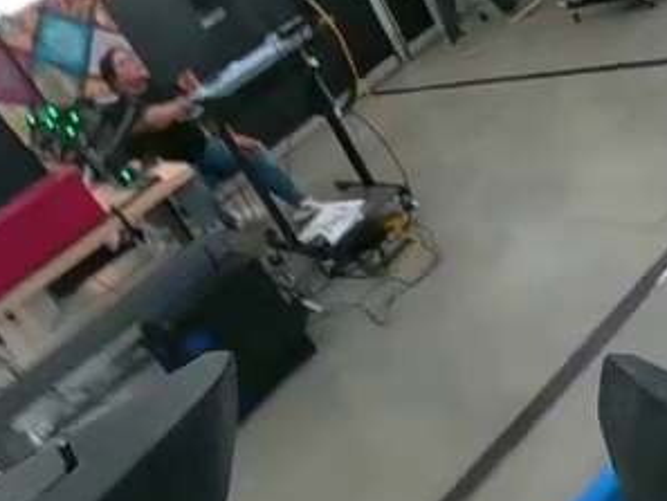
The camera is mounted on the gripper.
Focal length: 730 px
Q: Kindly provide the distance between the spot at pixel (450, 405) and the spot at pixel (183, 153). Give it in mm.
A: about 1820 mm
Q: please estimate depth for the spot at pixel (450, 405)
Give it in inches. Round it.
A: about 87 in
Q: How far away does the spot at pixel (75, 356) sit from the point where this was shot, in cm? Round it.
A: about 281 cm
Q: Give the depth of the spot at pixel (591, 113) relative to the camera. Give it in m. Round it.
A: about 3.36 m
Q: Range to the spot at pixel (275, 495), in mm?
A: about 2304 mm
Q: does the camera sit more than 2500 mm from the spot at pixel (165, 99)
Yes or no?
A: yes
